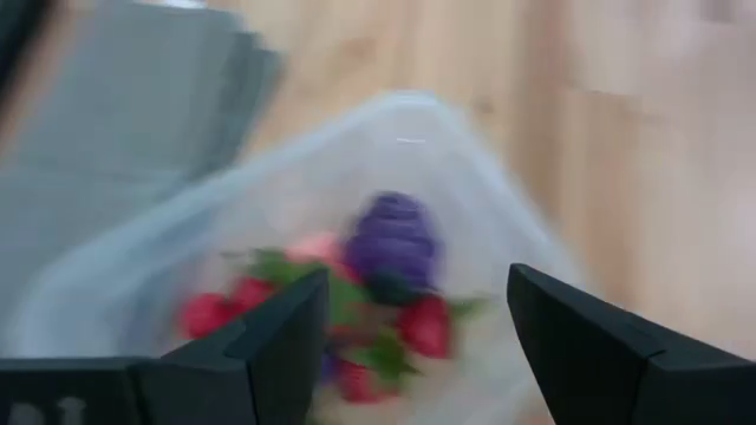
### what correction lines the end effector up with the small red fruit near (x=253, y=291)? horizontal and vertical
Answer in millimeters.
71 millimeters left; 39 millimeters down

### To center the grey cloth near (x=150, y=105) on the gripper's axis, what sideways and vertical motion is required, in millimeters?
150 millimeters left; 40 millimeters up

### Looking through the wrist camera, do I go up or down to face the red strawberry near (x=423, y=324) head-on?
down

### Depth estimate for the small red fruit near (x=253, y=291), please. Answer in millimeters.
180 millimeters

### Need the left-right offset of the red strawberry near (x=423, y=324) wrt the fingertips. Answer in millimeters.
9 millimeters right

